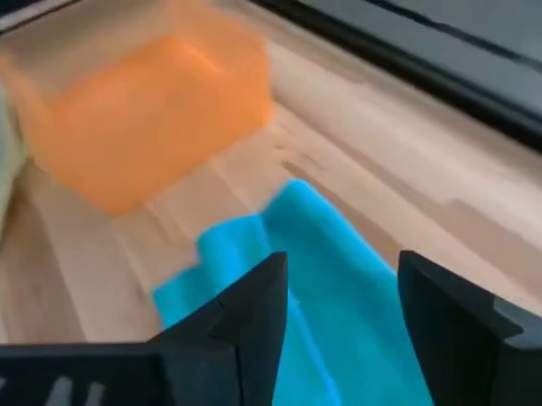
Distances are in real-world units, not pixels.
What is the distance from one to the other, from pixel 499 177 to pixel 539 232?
4.8 centimetres

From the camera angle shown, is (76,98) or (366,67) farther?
(76,98)

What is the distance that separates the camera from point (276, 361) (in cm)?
8.4

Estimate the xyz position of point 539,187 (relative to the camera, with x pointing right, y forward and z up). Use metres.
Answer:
(0.185, 0.232, 0.011)

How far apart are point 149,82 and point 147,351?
0.42 m

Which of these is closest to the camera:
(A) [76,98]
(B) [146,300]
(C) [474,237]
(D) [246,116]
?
(C) [474,237]

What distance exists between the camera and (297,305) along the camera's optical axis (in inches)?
8.82

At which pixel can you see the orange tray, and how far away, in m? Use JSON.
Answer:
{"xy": [137, 107], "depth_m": 0.394}

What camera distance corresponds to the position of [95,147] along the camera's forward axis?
0.859ft

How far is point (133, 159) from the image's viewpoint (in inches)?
11.28

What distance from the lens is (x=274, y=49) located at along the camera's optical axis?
15.79 inches

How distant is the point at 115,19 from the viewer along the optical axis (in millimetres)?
467

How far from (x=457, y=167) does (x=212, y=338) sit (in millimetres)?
250

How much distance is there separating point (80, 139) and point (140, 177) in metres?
0.12

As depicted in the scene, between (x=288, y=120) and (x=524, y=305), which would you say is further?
(x=288, y=120)

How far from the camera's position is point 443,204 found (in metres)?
0.24

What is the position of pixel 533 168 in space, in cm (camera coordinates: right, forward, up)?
(18.8, 24.1, 2.5)

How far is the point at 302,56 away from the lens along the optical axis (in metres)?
0.38
